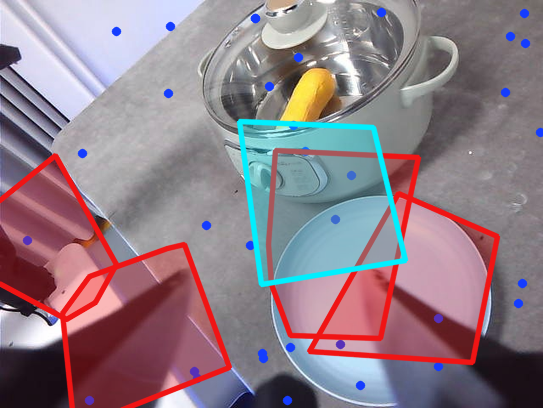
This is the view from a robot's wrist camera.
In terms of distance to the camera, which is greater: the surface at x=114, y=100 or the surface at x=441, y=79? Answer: surface at x=114, y=100
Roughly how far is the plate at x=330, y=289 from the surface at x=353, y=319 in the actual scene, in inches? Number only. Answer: 1.5
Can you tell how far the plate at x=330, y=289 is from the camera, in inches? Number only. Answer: 15.4
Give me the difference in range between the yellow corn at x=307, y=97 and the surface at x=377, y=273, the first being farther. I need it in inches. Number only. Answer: 2.7
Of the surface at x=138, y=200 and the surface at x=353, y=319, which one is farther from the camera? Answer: surface at x=138, y=200
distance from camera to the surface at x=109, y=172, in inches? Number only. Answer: 25.5
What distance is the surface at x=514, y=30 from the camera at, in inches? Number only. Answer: 19.7
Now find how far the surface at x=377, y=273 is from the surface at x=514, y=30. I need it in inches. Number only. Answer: 15.0
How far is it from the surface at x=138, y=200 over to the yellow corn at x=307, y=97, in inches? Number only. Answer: 12.1
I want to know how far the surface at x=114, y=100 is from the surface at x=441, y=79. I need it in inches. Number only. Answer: 25.8
